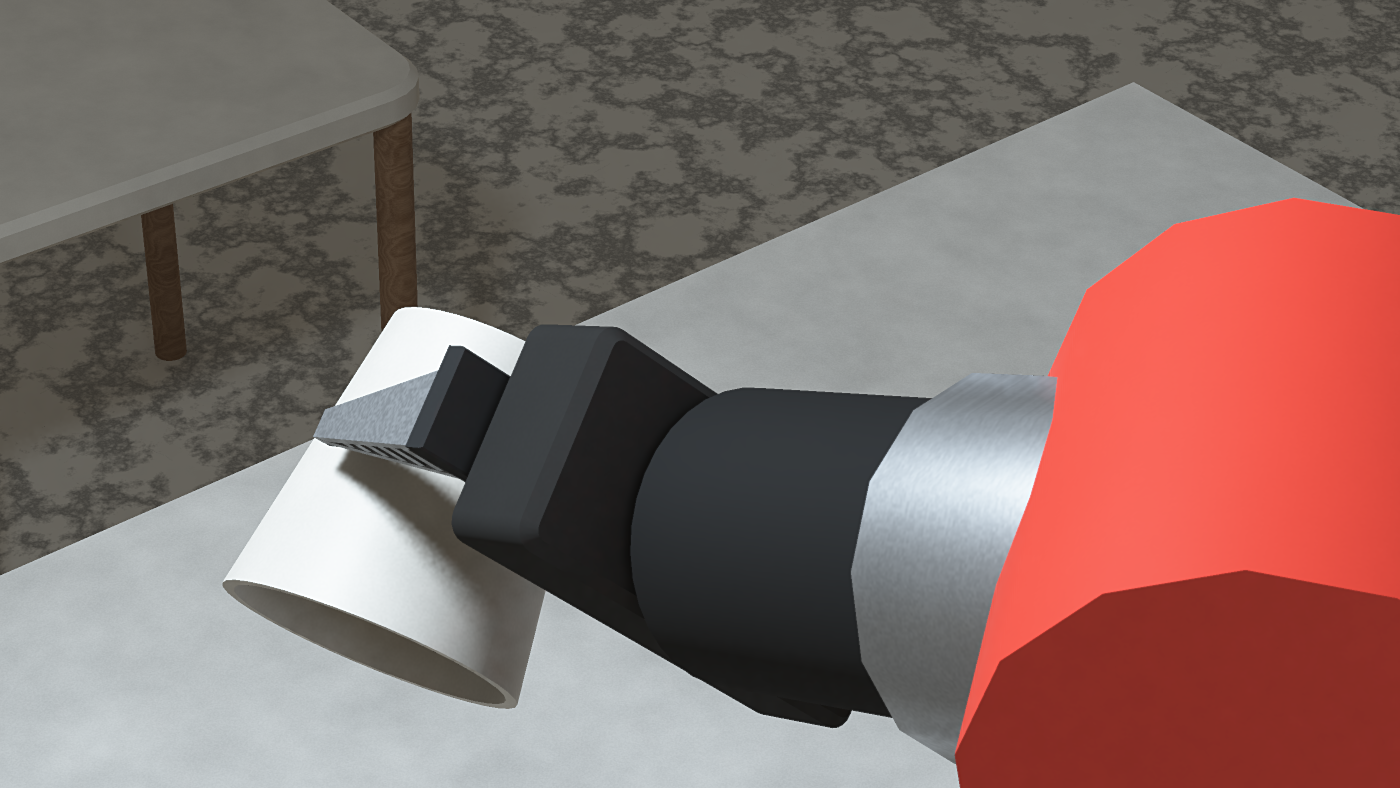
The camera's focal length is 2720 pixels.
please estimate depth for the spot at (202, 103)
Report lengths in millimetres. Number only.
1890
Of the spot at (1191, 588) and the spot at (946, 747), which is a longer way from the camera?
spot at (946, 747)
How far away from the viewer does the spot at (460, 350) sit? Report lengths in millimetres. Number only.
571
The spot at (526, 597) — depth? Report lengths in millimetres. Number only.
650
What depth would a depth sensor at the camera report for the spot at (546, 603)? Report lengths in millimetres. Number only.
1150
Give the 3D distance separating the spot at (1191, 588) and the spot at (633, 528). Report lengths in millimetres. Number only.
175
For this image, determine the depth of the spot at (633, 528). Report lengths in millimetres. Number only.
561
